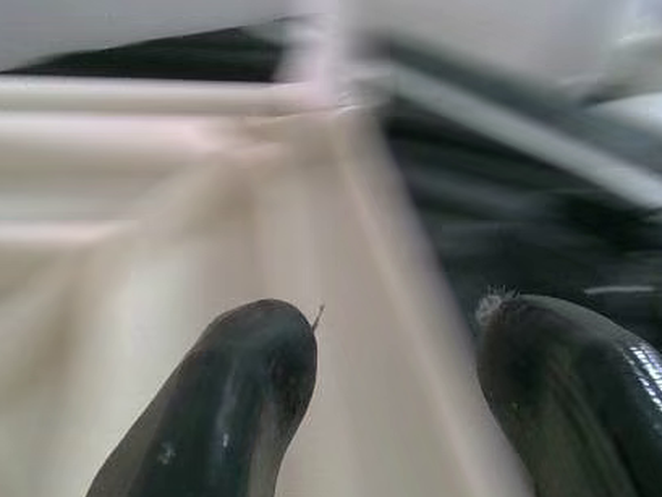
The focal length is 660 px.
What distance is the spot at pixel (229, 454) from the camera at?
[1] 3.0 cm
[2] 6.2 cm
[2]
At what distance from the camera does the spot at pixel (258, 410) appear?
[1] 6.9 cm
[2] 14.1 cm
[1]
Judging from the image, how far is the spot at pixel (258, 410) from the spot at pixel (627, 446)?
[1] 3.7 cm
[2] 2.5 cm
[3] 8.0 cm
[4] 5.4 cm
[1]
Looking at this photo, what's the depth of the spot at pixel (97, 486)?
[1] 2.8 cm
[2] 6.1 cm
[3] 1.3 cm
[2]
What's the distance from my viewpoint to the spot at pixel (311, 384)?
[1] 3.4 cm
[2] 9.4 cm
[3] 5.6 cm
[2]
Distance of the spot at pixel (627, 446) from camera < 10 cm?
[1] Yes
[2] No
[1]
